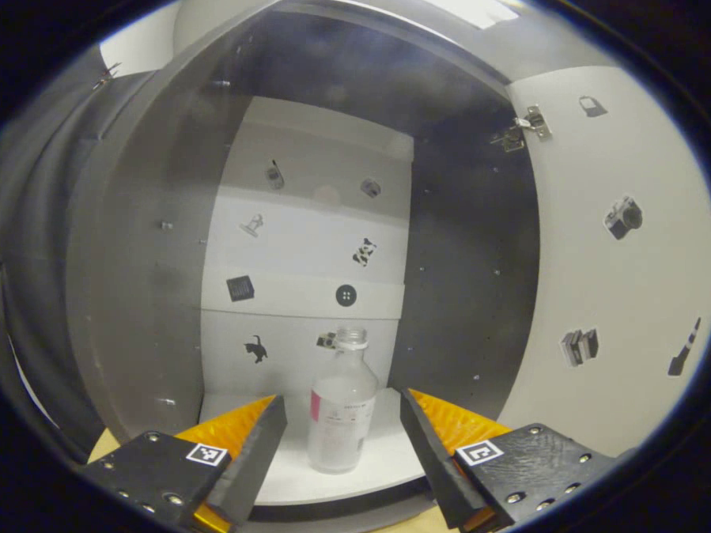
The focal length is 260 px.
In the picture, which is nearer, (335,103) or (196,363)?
(196,363)

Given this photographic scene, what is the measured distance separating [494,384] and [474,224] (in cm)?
25.3

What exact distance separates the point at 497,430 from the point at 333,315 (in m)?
0.361

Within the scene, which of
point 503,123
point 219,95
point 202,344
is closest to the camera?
point 219,95

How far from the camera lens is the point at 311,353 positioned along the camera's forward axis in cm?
40.8

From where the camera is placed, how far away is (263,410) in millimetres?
116

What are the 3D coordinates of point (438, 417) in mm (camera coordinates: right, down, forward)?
(45, 90, 106)

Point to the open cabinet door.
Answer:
[621,281]

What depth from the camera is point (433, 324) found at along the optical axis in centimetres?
39.2

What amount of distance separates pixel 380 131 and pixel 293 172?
237 millimetres

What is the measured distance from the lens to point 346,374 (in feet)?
0.642

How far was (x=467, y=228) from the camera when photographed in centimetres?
35.2

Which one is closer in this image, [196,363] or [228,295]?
[196,363]

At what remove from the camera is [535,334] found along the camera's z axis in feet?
0.726

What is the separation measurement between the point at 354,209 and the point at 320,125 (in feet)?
0.703

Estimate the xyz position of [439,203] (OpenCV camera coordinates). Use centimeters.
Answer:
(14.7, -12.5, 41.5)

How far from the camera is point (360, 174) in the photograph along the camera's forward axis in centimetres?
46.1

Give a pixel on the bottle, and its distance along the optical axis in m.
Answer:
(342, 408), 0.184 m

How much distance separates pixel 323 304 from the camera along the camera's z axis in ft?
1.379

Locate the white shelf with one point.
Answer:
(344, 479)
